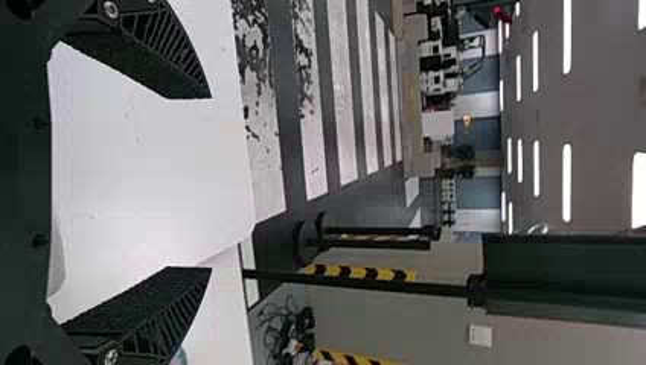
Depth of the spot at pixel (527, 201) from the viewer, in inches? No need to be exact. Roughly 337 in
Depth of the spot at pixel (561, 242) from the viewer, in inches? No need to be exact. Roughly 49 in
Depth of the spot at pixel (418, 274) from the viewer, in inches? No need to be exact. Roughly 89 in
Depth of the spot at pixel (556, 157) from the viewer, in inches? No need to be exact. Roughly 233 in
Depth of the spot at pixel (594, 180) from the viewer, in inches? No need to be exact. Roughly 167 in
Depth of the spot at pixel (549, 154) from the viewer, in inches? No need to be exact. Roughly 251 in
